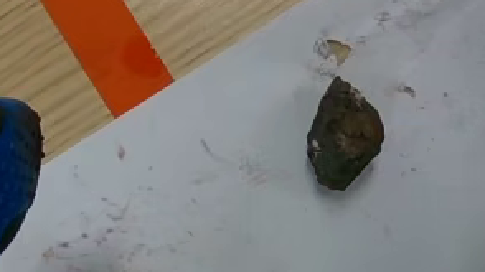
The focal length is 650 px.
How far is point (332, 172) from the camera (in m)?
0.17
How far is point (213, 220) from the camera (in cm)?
18.2
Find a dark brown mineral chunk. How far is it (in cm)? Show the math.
Pixel: (347, 132)
Endpoints: (312, 165), (368, 102)
Size in the image = √((368 − 312)² + (165 − 102)²) = 84 px
Actual size ≈ 2.2 cm
Distance from the camera = focal length × actual size / size in the image = 650 × 2.2 / 84 = 17.0 cm
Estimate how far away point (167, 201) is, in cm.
18.2
